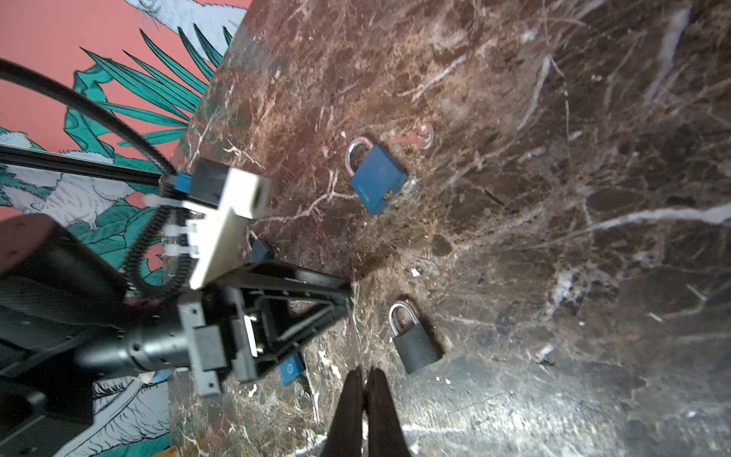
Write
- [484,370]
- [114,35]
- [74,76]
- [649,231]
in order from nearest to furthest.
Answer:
[649,231], [484,370], [114,35], [74,76]

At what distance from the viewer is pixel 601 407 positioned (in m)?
0.137

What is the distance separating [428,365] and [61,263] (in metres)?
0.242

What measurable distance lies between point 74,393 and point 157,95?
634 millimetres

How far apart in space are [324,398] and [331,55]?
1.172 feet

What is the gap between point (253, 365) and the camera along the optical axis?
0.556 feet

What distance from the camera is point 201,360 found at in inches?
6.17

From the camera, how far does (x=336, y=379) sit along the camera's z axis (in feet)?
0.880

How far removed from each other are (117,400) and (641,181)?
99.0cm

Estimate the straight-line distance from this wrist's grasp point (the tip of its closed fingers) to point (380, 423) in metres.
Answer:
0.029

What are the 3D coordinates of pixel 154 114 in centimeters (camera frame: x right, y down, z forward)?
(-51.1, -28.2, 62.7)

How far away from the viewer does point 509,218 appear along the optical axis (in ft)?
0.555

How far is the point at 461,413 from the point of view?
185 mm

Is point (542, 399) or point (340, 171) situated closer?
point (542, 399)

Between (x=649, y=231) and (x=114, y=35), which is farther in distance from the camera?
(x=114, y=35)

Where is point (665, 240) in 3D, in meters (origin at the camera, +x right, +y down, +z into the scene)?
(0.148, 0.001, 0.125)

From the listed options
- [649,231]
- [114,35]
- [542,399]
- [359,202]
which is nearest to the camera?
[649,231]

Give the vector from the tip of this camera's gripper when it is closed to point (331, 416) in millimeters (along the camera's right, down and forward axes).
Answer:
(-33, 127, 177)

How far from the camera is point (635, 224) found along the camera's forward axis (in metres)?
0.132

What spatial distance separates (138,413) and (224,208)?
0.802 m

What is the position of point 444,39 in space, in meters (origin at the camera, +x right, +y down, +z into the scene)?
(0.065, -0.147, 0.203)

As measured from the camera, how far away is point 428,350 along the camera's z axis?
19.1 centimetres

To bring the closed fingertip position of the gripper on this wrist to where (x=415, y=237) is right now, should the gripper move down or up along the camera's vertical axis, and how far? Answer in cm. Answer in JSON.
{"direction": "up", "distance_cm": 5.0}

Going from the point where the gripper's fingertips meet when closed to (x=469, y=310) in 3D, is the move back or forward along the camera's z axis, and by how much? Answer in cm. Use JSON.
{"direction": "forward", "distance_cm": 8.9}

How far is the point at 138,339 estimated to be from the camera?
0.578ft

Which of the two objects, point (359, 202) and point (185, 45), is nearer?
point (359, 202)

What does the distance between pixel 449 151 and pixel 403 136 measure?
0.046 metres
